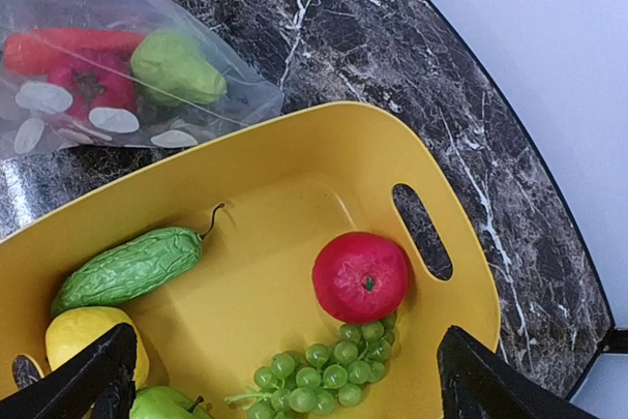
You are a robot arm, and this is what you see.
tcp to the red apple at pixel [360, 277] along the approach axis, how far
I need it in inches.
4.7 in

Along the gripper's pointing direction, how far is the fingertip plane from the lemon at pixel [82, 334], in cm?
5.9 cm

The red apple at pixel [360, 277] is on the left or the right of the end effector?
Right

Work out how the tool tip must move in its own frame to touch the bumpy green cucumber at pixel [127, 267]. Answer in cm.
Left 11.4 cm; down 7.3 cm; forward 11.5 cm

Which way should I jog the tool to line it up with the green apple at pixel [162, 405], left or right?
Left

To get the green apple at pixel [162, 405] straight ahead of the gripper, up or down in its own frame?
Down

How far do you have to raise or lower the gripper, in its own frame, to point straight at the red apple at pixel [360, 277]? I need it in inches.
Down 3.2 in

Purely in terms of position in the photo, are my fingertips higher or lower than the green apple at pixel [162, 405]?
Higher

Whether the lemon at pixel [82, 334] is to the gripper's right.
No

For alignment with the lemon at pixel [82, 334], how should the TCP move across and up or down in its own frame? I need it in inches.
Left 5.2 in; down 3.4 in

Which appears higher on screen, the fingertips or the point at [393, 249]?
The point at [393, 249]

